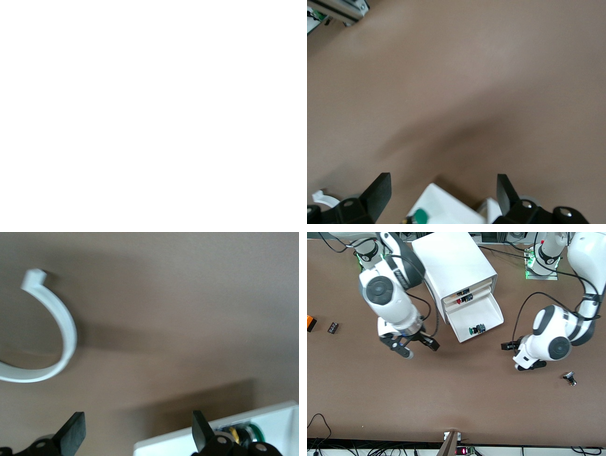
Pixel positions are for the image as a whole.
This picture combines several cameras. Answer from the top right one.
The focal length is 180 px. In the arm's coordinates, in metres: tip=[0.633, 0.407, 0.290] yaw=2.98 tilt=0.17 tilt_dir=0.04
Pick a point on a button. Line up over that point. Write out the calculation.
Button: pixel (419, 217)
Going straight down, the gripper lands at: (471, 119)
Gap right in the picture ≈ -0.111 m
Gap up in the picture ≈ -0.211 m
Picture right, in the arm's axes = (cos(yaw), sin(yaw)) = (cos(2.98), sin(2.98)) = (-0.987, 0.161)
Picture up, in the arm's axes = (-sin(yaw), cos(yaw)) = (-0.161, -0.987)
Move = gap right × picture right + gap up × picture up = -0.111 × (-0.987, 0.161) + (-0.211) × (-0.161, -0.987) = (0.144, 0.190) m
Goal = tip + move = (0.633, 0.407) + (0.144, 0.190) = (0.777, 0.597) m
Length of the move = √(0.144² + 0.190²) = 0.238 m
Lined up before moving (within 0.02 m)? 0.238 ≥ 0.02, so no
